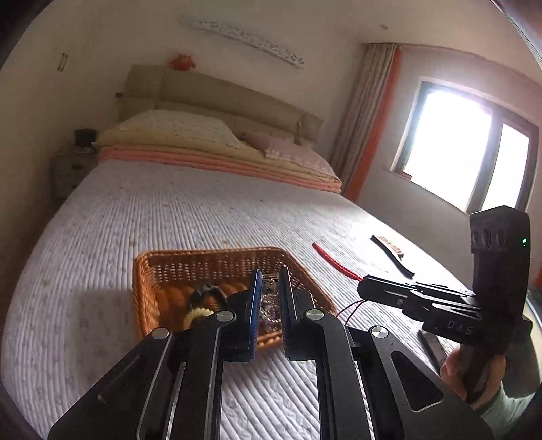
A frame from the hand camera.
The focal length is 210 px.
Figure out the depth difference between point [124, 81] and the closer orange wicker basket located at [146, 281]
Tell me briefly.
0.80 metres behind.
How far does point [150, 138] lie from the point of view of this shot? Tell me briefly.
0.86 metres from the camera.
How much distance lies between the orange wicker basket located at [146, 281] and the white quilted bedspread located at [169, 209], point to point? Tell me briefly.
Looks like 0.34 metres.
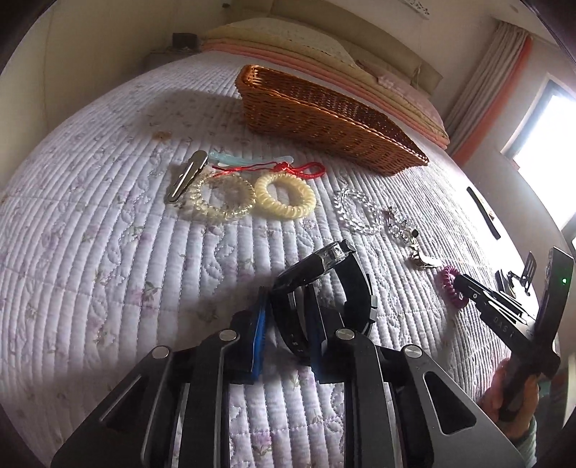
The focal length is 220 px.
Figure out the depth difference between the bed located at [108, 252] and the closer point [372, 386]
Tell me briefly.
0.05 metres behind.
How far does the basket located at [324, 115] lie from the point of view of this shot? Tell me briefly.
0.20 metres from the camera.
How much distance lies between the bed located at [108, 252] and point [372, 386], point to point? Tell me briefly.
Looks like 0.15 metres.
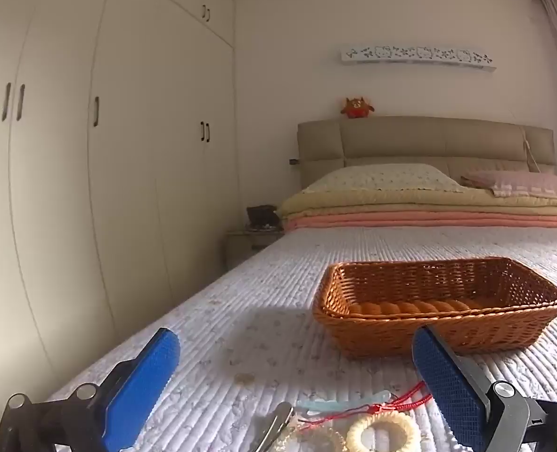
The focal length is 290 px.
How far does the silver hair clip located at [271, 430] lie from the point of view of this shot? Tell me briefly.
0.18 metres from the camera.
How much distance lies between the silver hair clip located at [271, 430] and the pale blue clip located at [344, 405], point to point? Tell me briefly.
Looks like 0.06 metres.
